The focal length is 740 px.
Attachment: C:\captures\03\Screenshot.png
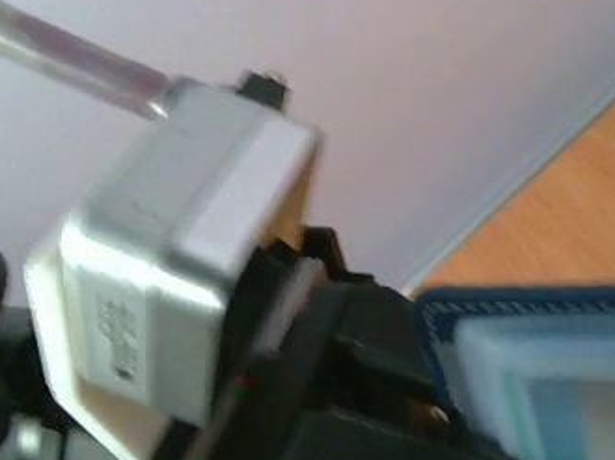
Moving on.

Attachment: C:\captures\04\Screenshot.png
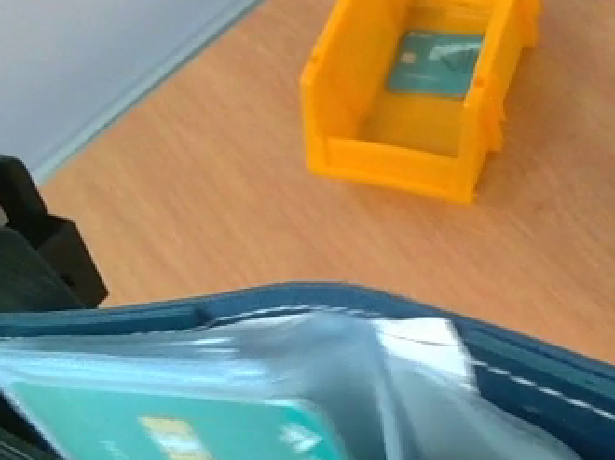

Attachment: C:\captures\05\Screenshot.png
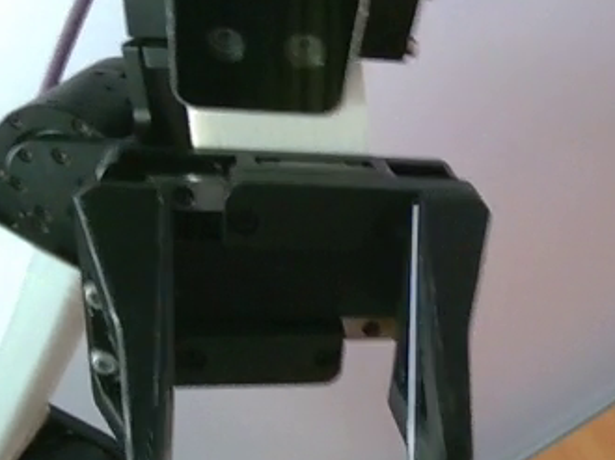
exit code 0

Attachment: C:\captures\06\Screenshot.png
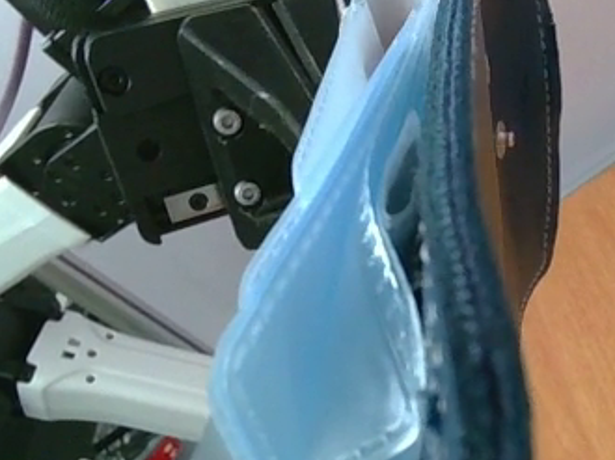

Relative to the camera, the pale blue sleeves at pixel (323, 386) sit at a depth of 7.3cm.
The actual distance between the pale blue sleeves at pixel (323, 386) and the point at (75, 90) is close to 29.2cm.
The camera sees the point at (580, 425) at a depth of 52.8cm.
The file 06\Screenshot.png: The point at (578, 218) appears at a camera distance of 66.9cm.
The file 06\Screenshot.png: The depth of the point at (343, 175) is 7.8cm.
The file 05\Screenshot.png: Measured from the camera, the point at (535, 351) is 82.3cm away.
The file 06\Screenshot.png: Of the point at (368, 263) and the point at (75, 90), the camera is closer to the point at (368, 263).
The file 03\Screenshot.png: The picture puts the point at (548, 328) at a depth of 12.0cm.
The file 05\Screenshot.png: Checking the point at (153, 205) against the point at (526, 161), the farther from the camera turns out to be the point at (526, 161).
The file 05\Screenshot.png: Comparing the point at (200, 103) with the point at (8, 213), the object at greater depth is the point at (8, 213).
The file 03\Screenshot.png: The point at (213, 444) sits 14.7cm from the camera.
